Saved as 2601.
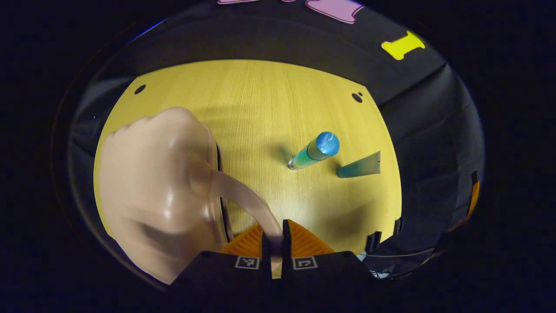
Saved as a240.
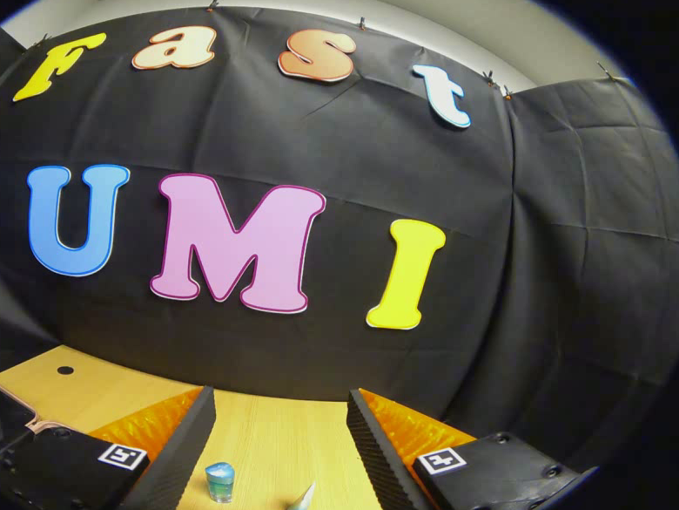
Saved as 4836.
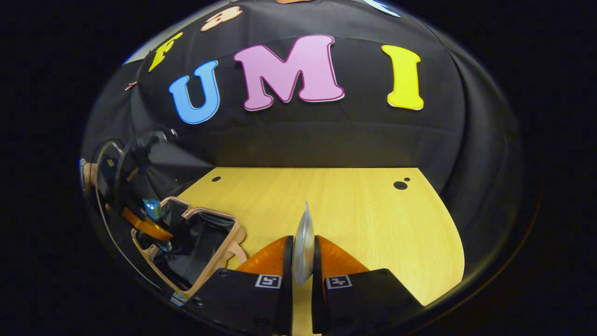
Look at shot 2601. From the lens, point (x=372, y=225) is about 30.7 cm away.
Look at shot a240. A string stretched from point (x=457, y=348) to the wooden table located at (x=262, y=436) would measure 62.4 cm.
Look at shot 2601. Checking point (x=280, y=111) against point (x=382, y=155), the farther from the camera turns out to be point (x=382, y=155).
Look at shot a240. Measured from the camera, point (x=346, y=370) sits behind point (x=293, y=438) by 17.0 cm.
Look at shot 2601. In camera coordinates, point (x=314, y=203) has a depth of 28.5 cm.
